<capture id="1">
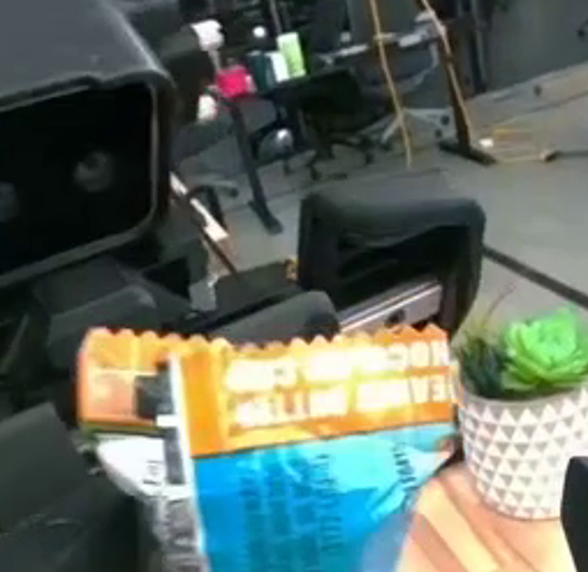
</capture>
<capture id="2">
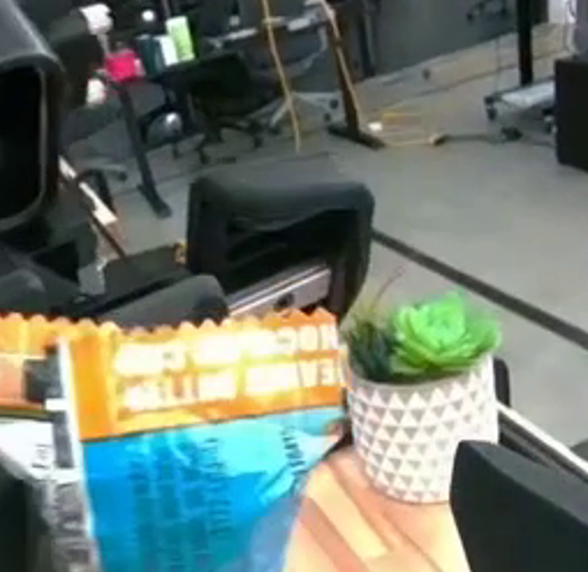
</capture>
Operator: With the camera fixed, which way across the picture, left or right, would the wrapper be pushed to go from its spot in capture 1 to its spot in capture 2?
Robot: Left
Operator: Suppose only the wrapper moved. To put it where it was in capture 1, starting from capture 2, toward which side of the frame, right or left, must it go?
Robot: Right
